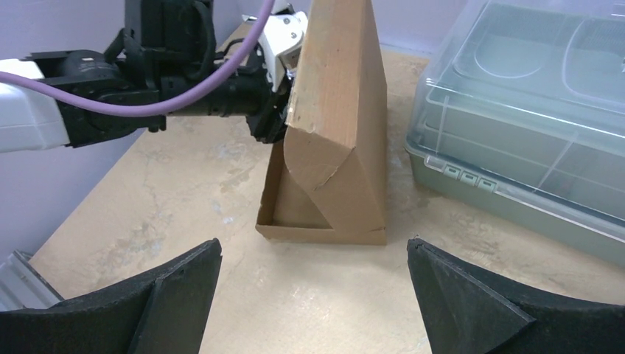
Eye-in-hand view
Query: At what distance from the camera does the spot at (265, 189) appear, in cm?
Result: Judging by eye, the spot at (265, 189) is 48.9 cm from the camera.
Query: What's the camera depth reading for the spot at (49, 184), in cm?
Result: The camera sees the spot at (49, 184) at a depth of 60.7 cm.
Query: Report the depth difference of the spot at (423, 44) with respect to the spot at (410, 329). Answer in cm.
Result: Seen from the camera, the spot at (423, 44) lies further off than the spot at (410, 329) by about 22.9 cm.
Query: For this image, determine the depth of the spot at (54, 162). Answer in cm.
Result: The spot at (54, 162) sits 60.0 cm from the camera.
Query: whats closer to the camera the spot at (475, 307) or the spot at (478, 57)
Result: Between the spot at (475, 307) and the spot at (478, 57), the one that comes first in depth is the spot at (475, 307).
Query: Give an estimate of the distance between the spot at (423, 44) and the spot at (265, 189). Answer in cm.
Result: The straight-line distance between the spot at (423, 44) and the spot at (265, 189) is 42.8 cm.
